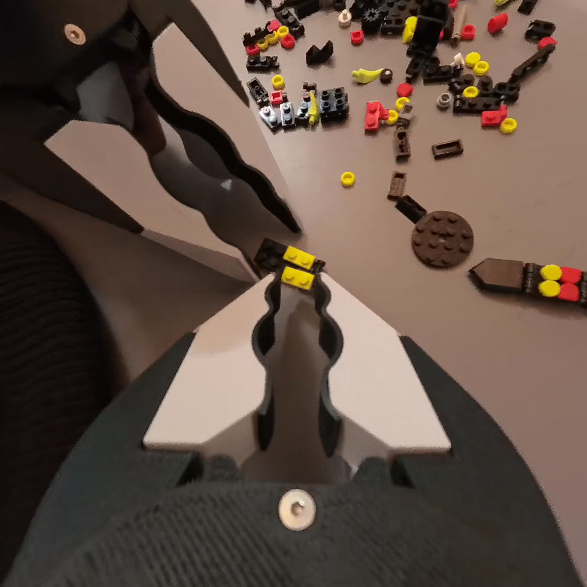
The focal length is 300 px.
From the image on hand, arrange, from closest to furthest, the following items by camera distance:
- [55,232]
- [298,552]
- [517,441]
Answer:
1. [298,552]
2. [517,441]
3. [55,232]

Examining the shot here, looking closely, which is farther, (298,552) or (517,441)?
(517,441)

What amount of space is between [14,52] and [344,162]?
14.7cm

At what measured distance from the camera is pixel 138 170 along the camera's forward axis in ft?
0.400

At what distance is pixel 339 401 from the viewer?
72 millimetres

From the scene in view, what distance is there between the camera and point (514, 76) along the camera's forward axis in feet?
0.570

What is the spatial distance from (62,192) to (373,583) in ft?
0.456

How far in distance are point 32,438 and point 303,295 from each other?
0.144 metres

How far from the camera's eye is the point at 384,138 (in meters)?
0.185

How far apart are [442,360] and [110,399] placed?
0.607ft

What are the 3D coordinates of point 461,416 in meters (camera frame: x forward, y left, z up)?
(0.068, -0.039, -0.029)

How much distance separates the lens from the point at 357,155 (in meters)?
0.185

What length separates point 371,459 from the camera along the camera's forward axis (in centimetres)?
5.9

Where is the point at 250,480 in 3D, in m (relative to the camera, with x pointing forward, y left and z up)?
(0.154, 0.022, -0.097)

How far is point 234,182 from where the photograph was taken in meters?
0.193

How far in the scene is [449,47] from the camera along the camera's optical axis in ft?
0.626

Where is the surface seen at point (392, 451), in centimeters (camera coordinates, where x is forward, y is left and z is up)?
(6.1, -2.1, -3.3)

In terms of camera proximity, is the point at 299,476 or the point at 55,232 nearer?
the point at 299,476

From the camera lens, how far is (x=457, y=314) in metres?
0.157

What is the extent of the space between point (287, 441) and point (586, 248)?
0.607ft

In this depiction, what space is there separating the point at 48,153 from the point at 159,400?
9.7cm

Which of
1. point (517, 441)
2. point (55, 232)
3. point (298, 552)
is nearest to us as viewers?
point (298, 552)
